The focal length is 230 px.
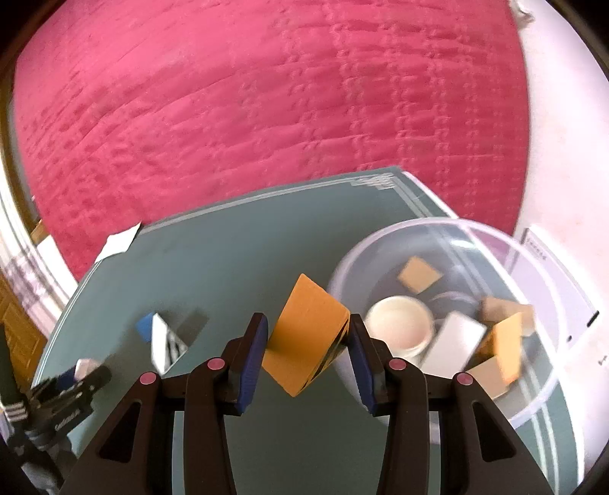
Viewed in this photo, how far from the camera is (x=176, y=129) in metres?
0.391

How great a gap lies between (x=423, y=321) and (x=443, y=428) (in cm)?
11.2

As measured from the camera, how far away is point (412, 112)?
39.5 cm

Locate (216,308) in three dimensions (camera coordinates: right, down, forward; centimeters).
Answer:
(-10.1, 5.7, 24.6)

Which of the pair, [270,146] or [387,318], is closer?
[387,318]

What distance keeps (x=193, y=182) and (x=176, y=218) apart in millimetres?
94

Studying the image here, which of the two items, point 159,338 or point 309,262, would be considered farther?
point 309,262

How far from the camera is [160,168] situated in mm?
437

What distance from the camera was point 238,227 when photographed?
37.6 cm

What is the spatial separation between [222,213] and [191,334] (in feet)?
0.917

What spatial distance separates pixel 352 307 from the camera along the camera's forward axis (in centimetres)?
19.3

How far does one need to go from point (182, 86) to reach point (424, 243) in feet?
1.706

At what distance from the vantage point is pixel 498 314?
0.146 m

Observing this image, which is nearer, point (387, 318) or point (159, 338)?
point (387, 318)

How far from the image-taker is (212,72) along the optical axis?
0.327 metres

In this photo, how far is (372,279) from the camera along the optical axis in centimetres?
21.9

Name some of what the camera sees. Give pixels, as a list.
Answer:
- clear tub [531, 401]

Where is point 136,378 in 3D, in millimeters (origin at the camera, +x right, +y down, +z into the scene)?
(-185, 132, 181)
